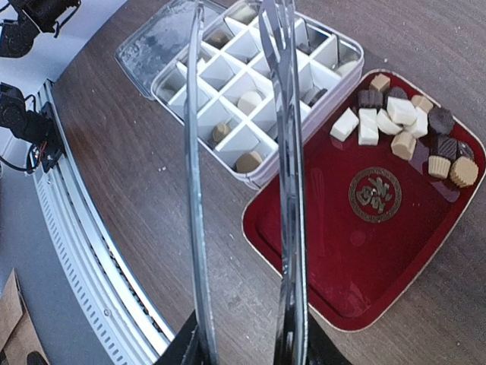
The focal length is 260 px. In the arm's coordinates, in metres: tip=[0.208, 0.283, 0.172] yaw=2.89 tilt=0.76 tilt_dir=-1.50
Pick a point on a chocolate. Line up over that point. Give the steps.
Chocolate: pixel (441, 122)
Spot straight below the gripper: (298, 280)
Error right in the image ≈ 0.164 m
Error up in the image ≈ 0.136 m
Image right, in the arm's axes = (cos(yaw), sin(yaw)) = (cos(2.89), sin(2.89)) = (-0.969, 0.249)
Image up, in the arm's axes = (-sin(yaw), cos(yaw)) = (-0.249, -0.969)
Move = error right × image right + error up × image up = 0.164 × (-0.969, 0.249) + 0.136 × (-0.249, -0.969) = (-0.193, -0.091) m
Goal = tip + move = (0.208, 0.283) + (-0.193, -0.091) = (0.015, 0.192) m
Length of the move = √((-0.193)² + (-0.091)²) = 0.213 m
Lined up before moving (within 0.02 m)? 0.213 ≥ 0.02, so no
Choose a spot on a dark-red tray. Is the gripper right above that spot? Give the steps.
Dark-red tray: pixel (368, 251)
Spot straight below the gripper: (298, 280)
Error right in the image ≈ 0.071 m
Error up in the image ≈ 0.024 m
Image right, in the arm's axes = (cos(yaw), sin(yaw)) = (cos(2.89), sin(2.89)) = (-0.969, 0.249)
Image up, in the arm's axes = (-sin(yaw), cos(yaw)) = (-0.249, -0.969)
Move = error right × image right + error up × image up = 0.071 × (-0.969, 0.249) + 0.024 × (-0.249, -0.969) = (-0.075, -0.006) m
Goal = tip + move = (0.208, 0.283) + (-0.075, -0.006) = (0.133, 0.277) m
Length of the move = √((-0.075)² + (-0.006)²) = 0.075 m
Lined up (within 0.02 m)? 0.075 ≥ 0.02, so no
